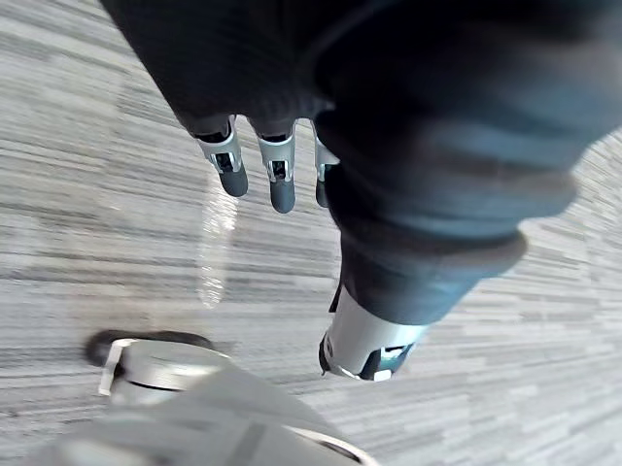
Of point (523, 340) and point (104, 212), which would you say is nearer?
point (104, 212)

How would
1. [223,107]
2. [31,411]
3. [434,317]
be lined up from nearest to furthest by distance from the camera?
[434,317], [223,107], [31,411]

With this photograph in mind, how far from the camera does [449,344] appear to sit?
3.019 feet

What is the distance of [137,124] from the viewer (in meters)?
0.52

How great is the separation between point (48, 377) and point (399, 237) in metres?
0.60

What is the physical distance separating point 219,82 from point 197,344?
55.2 cm

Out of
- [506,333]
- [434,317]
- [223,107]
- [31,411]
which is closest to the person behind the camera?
[434,317]

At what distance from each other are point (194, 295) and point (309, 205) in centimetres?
31.5

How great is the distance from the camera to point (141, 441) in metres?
0.24

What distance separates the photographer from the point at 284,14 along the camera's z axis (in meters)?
0.05

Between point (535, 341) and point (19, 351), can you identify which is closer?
point (19, 351)

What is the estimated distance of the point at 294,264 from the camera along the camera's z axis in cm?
65.4

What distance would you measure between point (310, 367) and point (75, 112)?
653mm

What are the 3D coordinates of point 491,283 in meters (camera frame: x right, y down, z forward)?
(0.637, 0.152, 1.083)

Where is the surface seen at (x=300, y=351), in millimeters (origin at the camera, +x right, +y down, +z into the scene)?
(-43, 243, 647)

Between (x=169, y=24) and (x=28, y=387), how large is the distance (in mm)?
595

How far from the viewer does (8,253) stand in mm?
421

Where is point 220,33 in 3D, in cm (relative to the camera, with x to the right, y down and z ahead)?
(-2.2, -4.6, 6.3)

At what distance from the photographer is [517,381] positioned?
112.2cm

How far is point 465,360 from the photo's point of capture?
0.96m

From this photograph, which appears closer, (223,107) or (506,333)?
(223,107)

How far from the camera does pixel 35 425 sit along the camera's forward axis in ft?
1.38

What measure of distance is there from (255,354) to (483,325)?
83.7 centimetres
